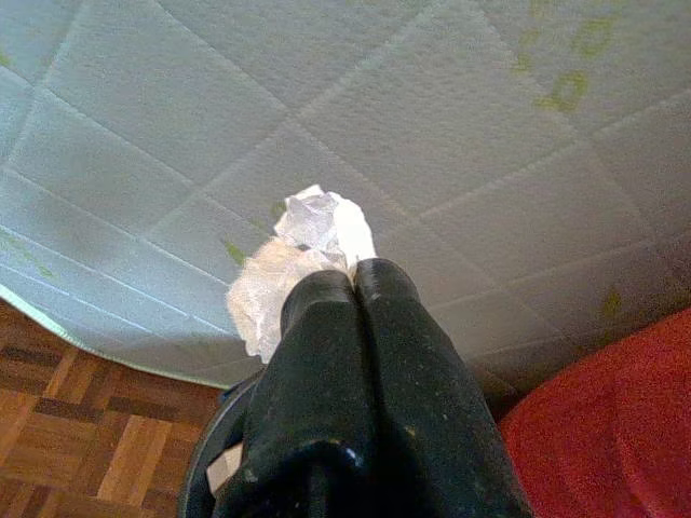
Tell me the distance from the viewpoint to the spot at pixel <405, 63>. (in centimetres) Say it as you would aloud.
Twenty centimetres.
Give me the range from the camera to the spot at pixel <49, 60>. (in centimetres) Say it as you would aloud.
Twenty-three centimetres.
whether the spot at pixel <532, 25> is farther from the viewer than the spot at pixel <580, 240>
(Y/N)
N.
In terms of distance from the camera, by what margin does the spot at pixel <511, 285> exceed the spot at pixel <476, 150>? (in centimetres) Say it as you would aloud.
Ten centimetres.
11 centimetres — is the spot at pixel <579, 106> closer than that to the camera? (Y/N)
N.
